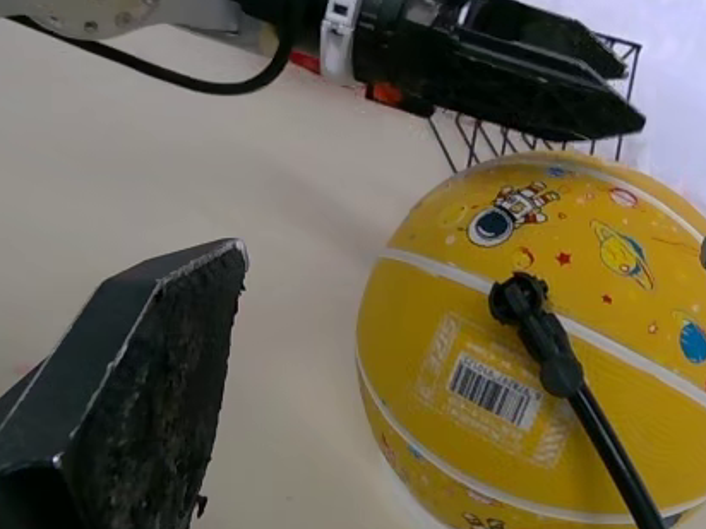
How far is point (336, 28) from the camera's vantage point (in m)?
0.24

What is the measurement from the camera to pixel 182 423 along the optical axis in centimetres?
8.0

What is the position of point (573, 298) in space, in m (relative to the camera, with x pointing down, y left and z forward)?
(0.012, -0.079, 0.236)

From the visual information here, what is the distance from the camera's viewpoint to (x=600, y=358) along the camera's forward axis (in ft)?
0.76

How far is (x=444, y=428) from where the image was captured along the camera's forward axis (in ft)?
0.84

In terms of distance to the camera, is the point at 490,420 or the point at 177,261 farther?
the point at 490,420

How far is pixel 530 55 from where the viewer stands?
223mm

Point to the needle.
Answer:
(521,305)

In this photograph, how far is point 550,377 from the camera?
219mm

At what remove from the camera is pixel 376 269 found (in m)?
0.30

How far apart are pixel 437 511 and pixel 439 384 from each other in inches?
2.88

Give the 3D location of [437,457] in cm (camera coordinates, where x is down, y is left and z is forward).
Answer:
(7.4, -3.3, 26.2)

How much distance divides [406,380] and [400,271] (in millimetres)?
45

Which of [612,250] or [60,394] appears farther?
[612,250]

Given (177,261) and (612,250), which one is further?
(612,250)

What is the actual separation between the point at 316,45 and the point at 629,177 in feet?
0.46

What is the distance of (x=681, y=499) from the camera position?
246 mm

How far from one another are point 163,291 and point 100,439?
1.7cm
